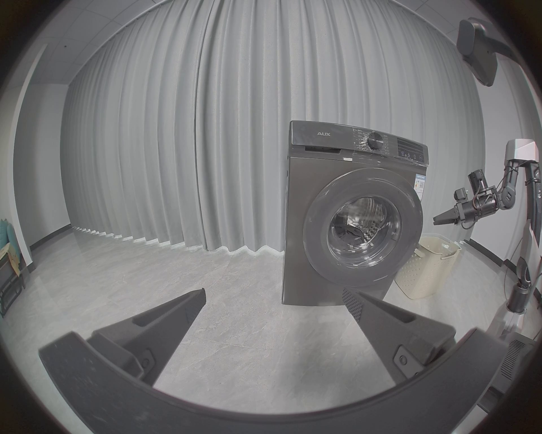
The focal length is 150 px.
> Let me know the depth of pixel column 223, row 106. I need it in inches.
32.7
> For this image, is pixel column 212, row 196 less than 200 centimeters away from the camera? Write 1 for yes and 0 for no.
1
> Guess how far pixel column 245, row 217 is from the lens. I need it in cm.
112.5
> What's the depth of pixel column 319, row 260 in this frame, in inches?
21.7
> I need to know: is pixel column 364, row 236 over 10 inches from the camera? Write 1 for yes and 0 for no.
1
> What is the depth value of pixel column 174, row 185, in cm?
107.2
